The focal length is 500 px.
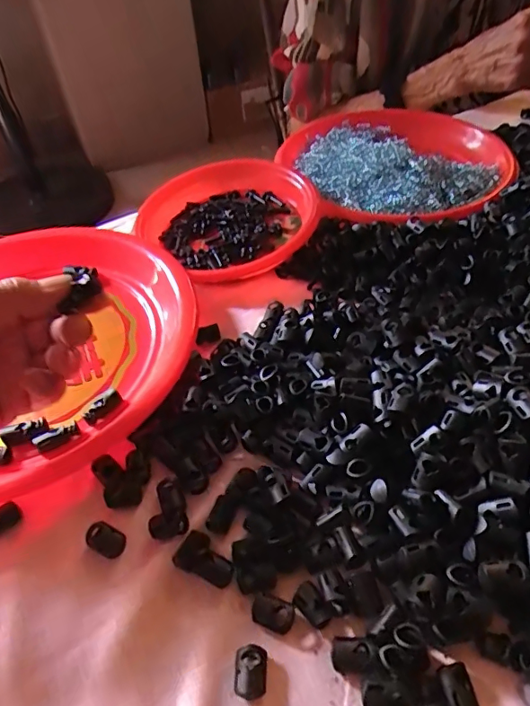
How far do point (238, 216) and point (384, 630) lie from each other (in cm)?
34.7

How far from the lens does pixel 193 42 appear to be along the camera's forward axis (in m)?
1.31

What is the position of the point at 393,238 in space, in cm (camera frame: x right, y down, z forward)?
(10.5, -9.3, 40.9)

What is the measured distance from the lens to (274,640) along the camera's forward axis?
0.24 meters

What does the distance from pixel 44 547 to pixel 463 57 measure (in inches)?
25.41

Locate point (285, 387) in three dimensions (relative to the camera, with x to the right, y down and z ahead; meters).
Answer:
(0.013, 0.022, 0.321)

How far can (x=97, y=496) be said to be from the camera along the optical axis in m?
0.29

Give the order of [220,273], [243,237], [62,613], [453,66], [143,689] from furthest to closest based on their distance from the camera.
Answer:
[453,66] > [243,237] > [220,273] > [62,613] > [143,689]

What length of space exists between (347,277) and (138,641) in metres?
0.28

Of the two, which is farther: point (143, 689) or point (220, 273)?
point (220, 273)

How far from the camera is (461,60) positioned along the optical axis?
58.3cm

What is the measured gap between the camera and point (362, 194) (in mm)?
455

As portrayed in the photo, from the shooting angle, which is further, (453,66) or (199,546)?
(453,66)

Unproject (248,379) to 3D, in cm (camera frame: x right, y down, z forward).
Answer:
(-1.1, 1.8, 33.8)

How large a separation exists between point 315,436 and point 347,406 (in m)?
0.03

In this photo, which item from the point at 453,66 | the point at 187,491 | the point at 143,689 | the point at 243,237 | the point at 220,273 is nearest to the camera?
the point at 143,689

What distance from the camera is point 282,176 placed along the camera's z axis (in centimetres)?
47.6

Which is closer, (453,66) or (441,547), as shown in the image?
(441,547)

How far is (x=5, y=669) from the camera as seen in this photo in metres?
0.24

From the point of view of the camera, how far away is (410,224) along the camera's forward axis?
41.0 centimetres

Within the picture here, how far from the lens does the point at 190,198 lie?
497mm

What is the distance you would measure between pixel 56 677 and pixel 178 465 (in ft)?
0.38

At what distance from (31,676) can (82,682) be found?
0.082 ft
